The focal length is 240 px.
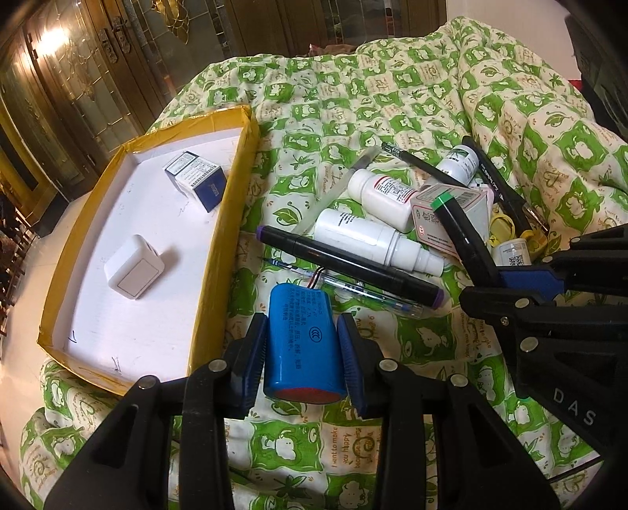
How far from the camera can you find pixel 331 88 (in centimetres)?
31.2

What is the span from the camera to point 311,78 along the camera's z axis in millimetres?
320

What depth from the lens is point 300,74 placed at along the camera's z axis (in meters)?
0.317

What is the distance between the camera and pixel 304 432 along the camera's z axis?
117mm

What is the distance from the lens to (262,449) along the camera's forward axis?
0.113 meters

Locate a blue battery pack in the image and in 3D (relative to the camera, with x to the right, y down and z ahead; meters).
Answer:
[302,341], at (0.000, 0.036, 0.100)

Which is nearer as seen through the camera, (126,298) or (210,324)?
(210,324)

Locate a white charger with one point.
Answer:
(133, 266)

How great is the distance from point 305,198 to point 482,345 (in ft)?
0.600

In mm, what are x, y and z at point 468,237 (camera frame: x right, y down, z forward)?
(85, -10, 102)

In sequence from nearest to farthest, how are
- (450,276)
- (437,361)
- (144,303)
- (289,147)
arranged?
(437,361), (450,276), (144,303), (289,147)

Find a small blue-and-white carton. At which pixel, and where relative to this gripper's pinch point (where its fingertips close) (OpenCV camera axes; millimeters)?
[196, 176], offset (-95, -107, 64)

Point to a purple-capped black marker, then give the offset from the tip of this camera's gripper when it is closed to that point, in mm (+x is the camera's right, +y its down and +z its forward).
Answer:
(353, 266), offset (35, -28, 28)

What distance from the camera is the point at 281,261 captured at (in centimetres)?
18.6

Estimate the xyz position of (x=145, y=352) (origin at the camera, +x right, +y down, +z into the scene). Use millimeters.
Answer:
(-125, 76, 153)

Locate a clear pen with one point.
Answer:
(353, 286)

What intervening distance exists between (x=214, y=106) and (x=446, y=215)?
0.321 m

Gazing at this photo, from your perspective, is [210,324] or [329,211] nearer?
[210,324]

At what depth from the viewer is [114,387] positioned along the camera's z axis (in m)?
0.112

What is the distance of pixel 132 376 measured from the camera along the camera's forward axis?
0.468 ft

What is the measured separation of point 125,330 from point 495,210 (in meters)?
0.342

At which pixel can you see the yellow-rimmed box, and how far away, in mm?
[219,251], 155 mm

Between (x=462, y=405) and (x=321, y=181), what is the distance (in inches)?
7.85
